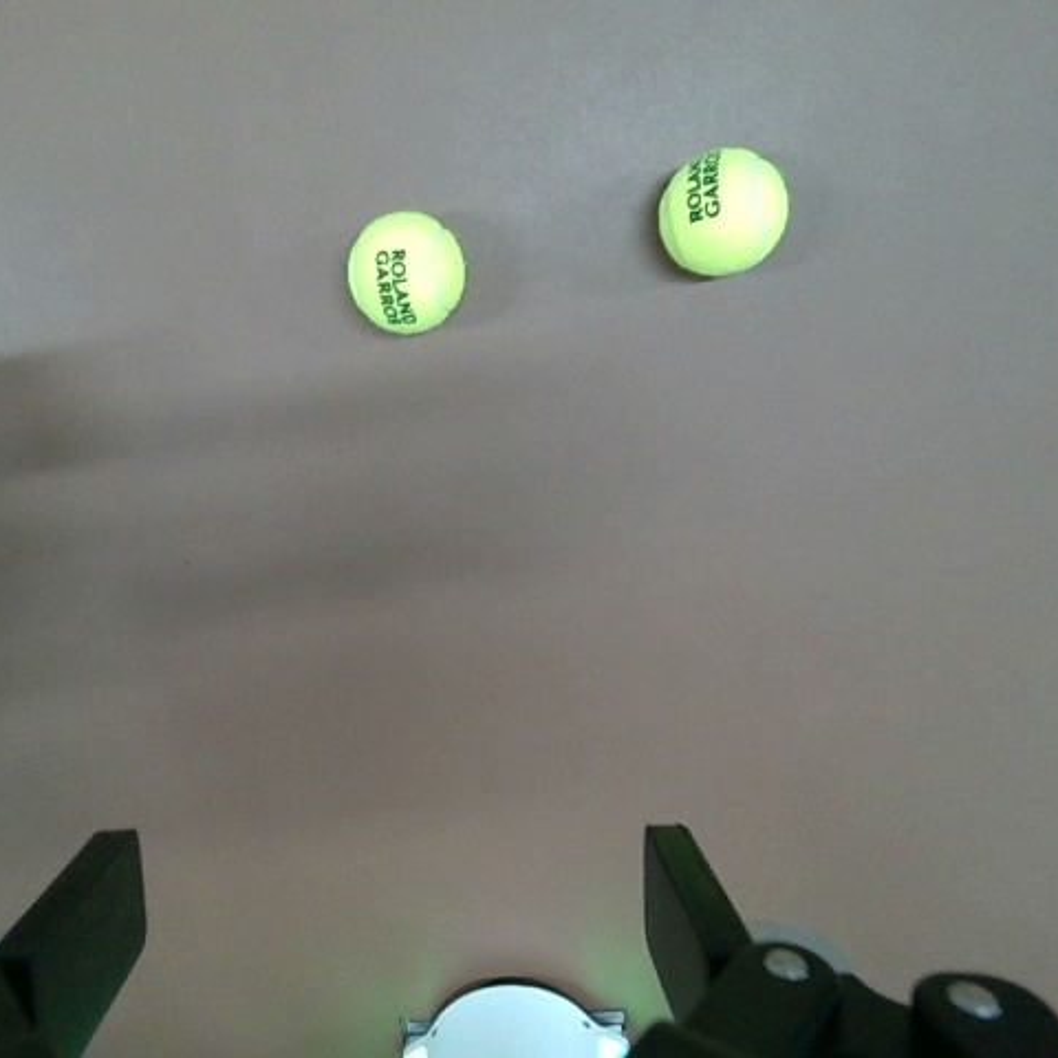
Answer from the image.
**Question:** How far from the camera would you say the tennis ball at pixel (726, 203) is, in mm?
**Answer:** 447 millimetres

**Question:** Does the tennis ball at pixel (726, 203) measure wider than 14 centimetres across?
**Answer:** no

